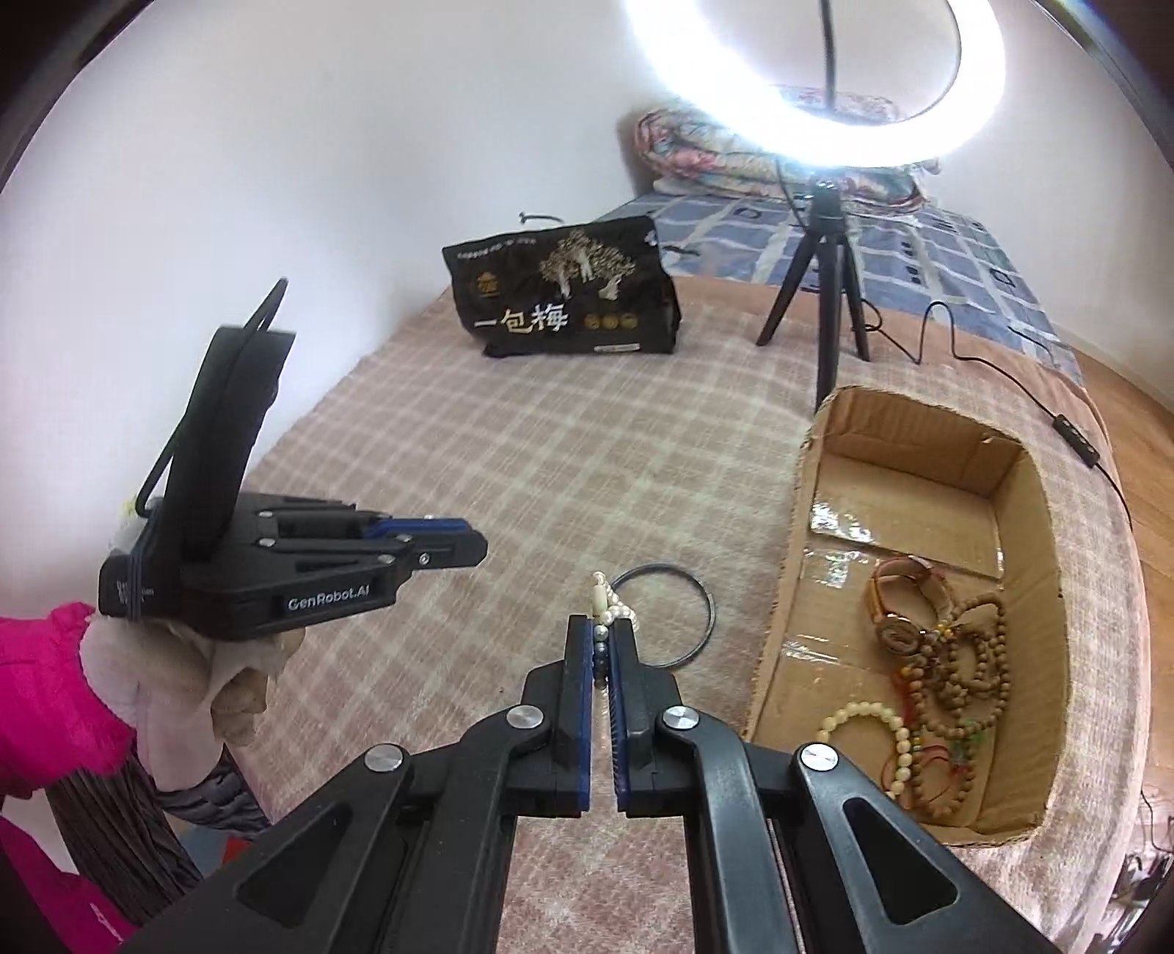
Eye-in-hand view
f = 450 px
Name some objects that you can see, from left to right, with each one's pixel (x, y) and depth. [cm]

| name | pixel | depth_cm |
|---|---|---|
| black snack bag | [603, 287] | 40.3 |
| black tripod | [825, 238] | 27.5 |
| brown wristwatch | [899, 634] | 20.0 |
| brown bead necklace | [939, 696] | 17.8 |

